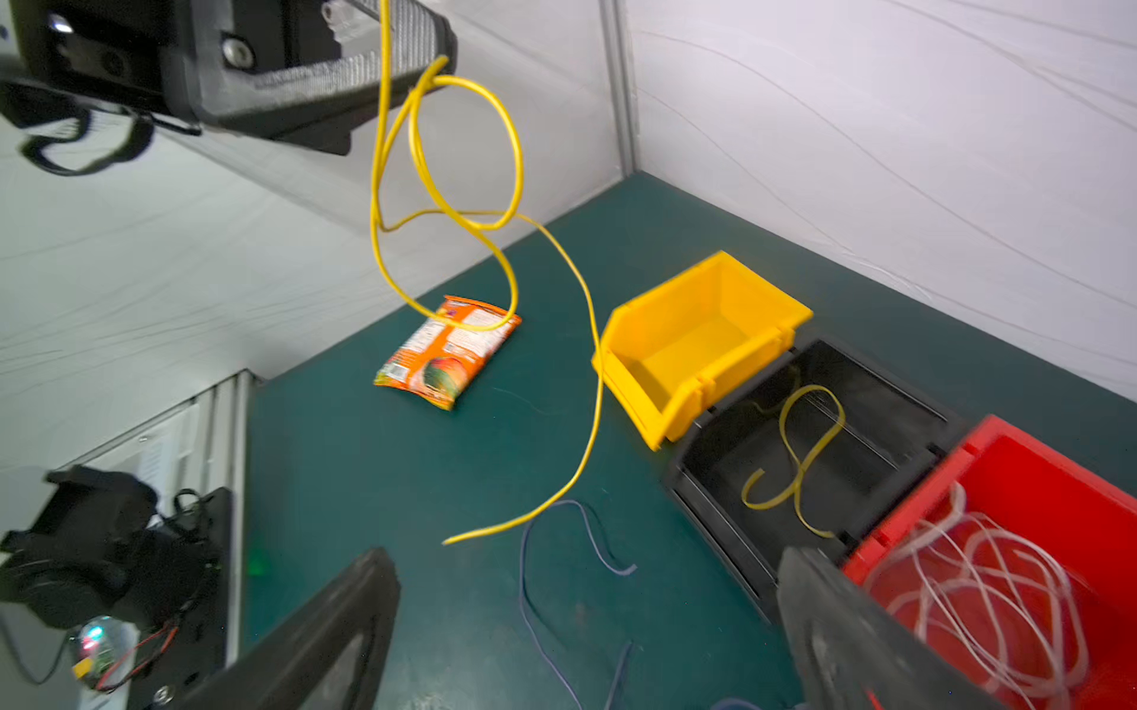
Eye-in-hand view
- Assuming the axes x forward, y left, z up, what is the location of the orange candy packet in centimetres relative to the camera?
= (50.8, 18.1, -1.5)
